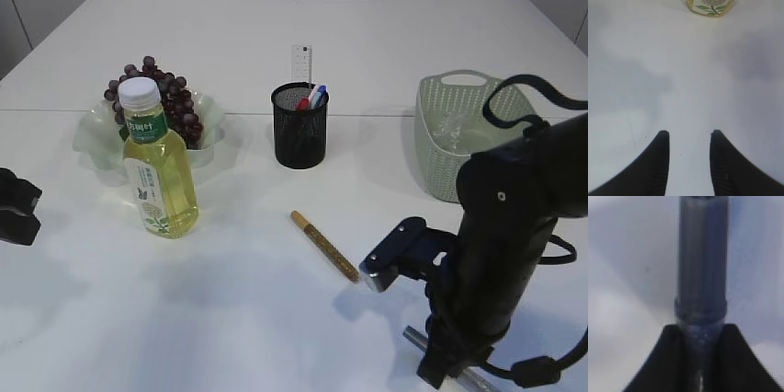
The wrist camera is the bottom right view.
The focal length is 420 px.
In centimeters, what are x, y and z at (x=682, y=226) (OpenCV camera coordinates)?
(-0.1, -1.8, 10.8)

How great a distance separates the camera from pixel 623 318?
5.23 inches

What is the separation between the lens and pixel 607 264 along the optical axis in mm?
125

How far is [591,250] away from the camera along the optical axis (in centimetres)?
12.3

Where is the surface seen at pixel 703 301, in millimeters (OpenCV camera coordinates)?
(4, 2, 107)

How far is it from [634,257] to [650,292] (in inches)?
0.48

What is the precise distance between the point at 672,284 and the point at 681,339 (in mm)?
23

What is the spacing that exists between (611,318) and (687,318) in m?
0.03

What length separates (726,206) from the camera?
0.10 m

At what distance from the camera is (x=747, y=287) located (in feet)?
0.41

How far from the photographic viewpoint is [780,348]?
0.441 ft

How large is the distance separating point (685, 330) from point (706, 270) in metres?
0.02

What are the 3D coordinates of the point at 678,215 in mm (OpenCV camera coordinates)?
(-2, -22, 116)

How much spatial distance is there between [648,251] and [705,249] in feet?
0.08

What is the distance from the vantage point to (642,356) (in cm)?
13.9

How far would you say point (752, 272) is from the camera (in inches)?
4.83

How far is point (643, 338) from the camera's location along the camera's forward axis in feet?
0.45
